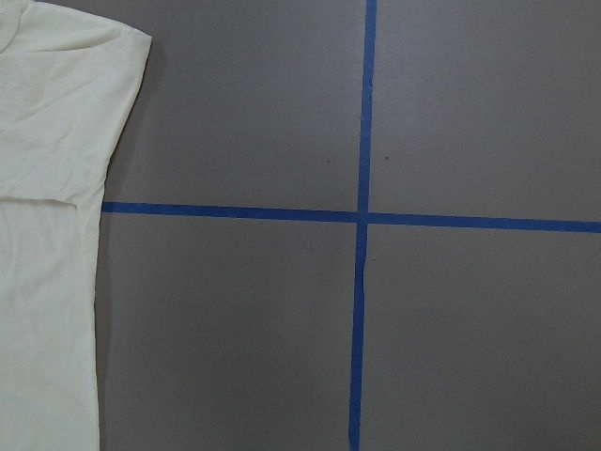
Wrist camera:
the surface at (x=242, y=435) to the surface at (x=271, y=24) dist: 0.38 metres
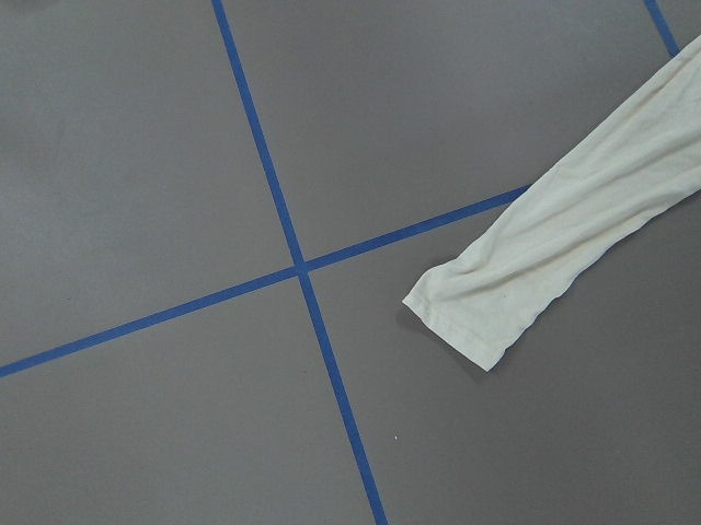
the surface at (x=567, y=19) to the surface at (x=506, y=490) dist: 0.44 metres
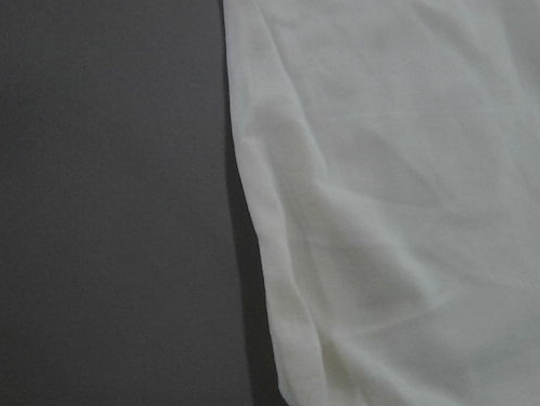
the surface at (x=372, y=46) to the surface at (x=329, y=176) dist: 0.05 metres
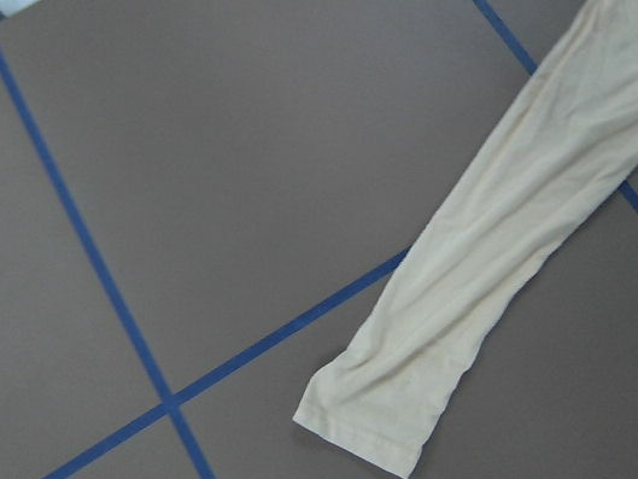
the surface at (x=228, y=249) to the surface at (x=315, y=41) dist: 0.20 metres
